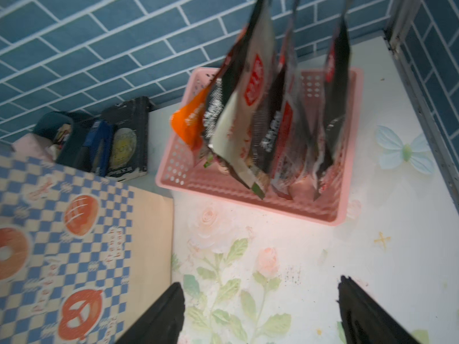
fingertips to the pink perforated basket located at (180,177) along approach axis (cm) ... 31.0
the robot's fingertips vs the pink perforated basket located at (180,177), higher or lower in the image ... lower
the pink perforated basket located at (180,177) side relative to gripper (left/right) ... left
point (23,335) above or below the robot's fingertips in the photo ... below
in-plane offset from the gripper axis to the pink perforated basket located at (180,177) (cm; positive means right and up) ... -16.8, -9.7
